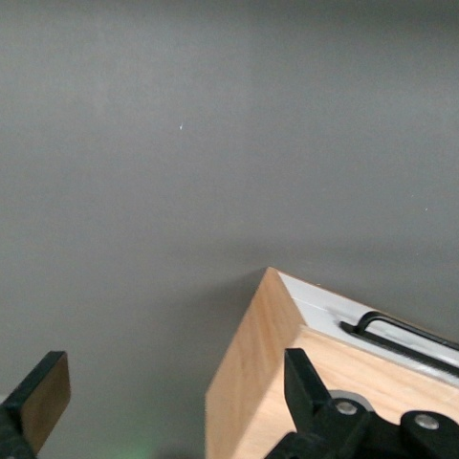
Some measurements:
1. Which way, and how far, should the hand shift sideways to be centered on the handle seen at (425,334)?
285 mm right, roughly.
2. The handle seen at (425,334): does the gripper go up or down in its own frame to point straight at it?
Move down.
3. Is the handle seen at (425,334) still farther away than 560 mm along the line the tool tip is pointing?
nope
